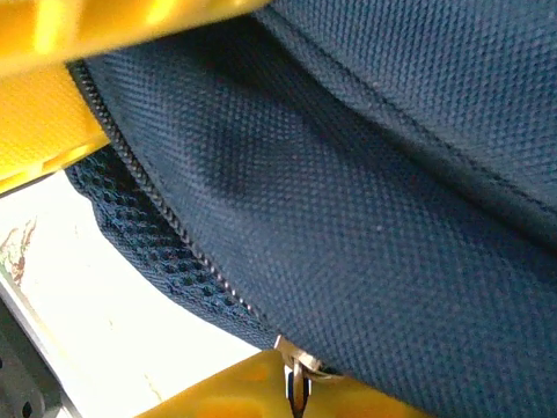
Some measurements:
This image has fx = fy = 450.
Estimate depth: the surface at [131, 380].
Options: 201 mm | 756 mm | 390 mm | 1466 mm
201 mm
Estimate depth: the surface at [234, 379].
Options: 250 mm | 79 mm | 445 mm | 140 mm
79 mm
Estimate depth: the surface at [258, 86].
Options: 110 mm | 180 mm | 67 mm
67 mm
Estimate depth: the surface at [180, 312].
Options: 308 mm | 104 mm | 179 mm | 530 mm
179 mm
Estimate depth: the surface at [42, 244].
Options: 133 mm | 687 mm | 397 mm | 229 mm
229 mm
Estimate depth: the surface at [6, 259].
Options: 1046 mm | 124 mm | 252 mm | 514 mm
252 mm
I'm wondering how far the surface at [180, 312] is from the surface at [42, 244].
Options: 28 mm | 97 mm | 181 mm | 52 mm
97 mm
